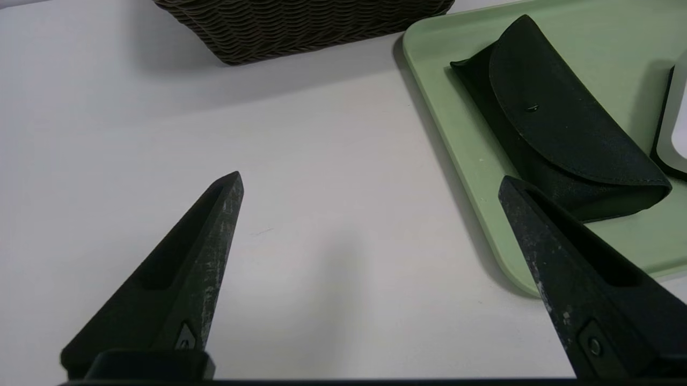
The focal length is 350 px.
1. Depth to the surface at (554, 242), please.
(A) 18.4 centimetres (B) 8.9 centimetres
(B)
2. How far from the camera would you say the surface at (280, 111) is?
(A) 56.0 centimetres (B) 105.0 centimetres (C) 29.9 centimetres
(C)
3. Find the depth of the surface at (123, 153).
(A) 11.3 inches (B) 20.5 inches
(A)
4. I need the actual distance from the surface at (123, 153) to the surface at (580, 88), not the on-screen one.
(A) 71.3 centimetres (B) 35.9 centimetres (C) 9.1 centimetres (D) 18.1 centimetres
(B)
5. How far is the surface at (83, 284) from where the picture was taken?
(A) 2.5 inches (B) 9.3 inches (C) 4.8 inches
(B)
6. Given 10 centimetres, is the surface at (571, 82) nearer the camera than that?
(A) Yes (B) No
(B)
